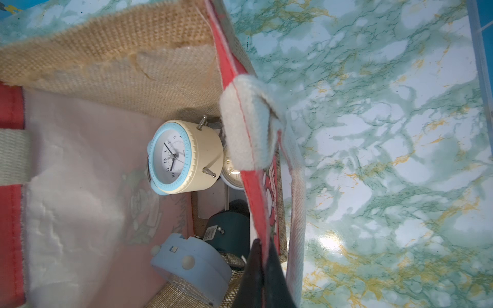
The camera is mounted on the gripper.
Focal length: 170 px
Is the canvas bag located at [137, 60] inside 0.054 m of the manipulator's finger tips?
nope

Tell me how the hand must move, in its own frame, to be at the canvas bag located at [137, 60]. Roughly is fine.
You'd move 7 cm left, 9 cm up and 5 cm forward.

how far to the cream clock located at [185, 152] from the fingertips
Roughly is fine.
Around 13 cm, I'd say.

